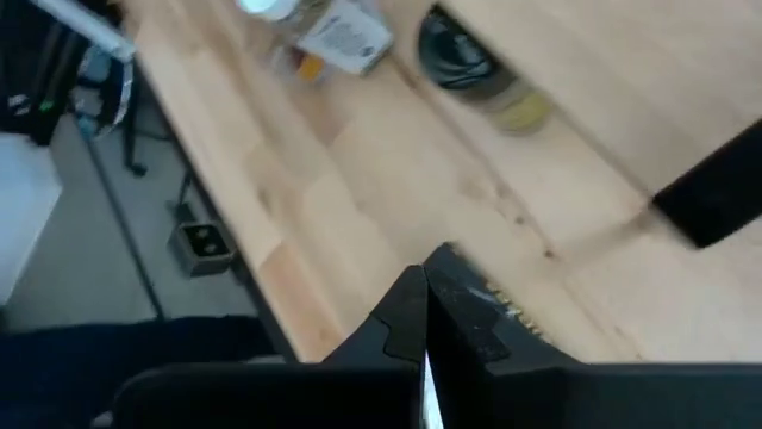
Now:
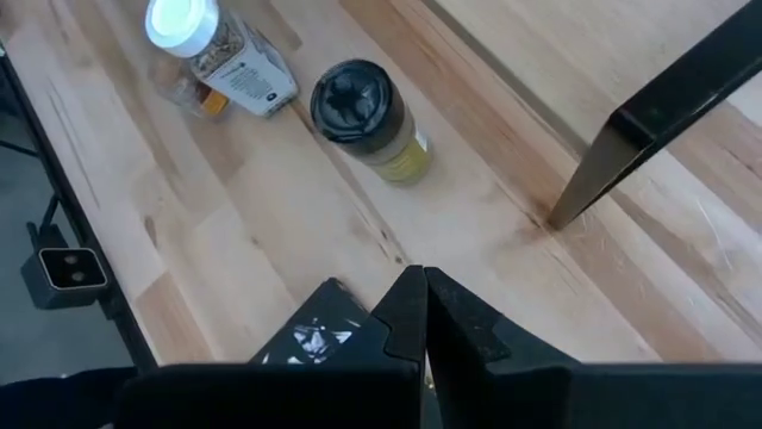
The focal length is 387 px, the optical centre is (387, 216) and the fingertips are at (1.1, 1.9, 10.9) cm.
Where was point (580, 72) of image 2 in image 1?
out of view
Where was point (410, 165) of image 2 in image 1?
[529, 113]
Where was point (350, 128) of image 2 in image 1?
[462, 71]
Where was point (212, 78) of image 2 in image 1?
[305, 39]
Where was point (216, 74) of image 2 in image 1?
[308, 34]
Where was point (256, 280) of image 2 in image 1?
[366, 246]
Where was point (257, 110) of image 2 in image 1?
[353, 68]
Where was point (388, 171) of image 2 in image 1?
[507, 118]
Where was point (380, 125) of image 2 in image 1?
[493, 70]
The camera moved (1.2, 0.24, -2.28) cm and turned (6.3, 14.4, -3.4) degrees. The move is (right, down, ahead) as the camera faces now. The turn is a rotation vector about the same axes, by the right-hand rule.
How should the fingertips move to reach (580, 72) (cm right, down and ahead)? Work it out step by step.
Match in image 1: out of view, so can't triangulate
Depth by eye: about 26.0 cm
Right of the camera: about 13.1 cm
Down from the camera: about -9.8 cm
Offset = (right, down, depth) - fingertips = (13.1, -9.8, 26.0) - (1.1, 1.9, 10.9) = (12.0, -11.7, 15.1) cm
Between the fingers? no
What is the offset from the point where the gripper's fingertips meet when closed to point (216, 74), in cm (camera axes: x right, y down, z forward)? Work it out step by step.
Match in image 1: (308, 34)
Lens distortion: small
With the camera's turn undone = (308, 34) rotated by (-6.3, -14.4, 3.4) degrees = (216, 64)
Parallax in y = 64 - 74 = -10 px
Pixels from centre = 64 - 216 = -152 px
Depth = (focal length * move down - pixels from centre * move ahead) / parallax = (387 * 0.24 - (-152) * (-2.28)) / (-10) = (92.88 - 346.56) / (-10) = -253.68 / (-10) = 25.4 cm
Right of the camera: about -11.4 cm
Down from the camera: about -9.4 cm
Offset = (right, down, depth) - fingertips = (-11.4, -9.4, 25.4) - (1.1, 1.9, 10.9) = (-12.5, -11.3, 14.5) cm
Between the fingers? no
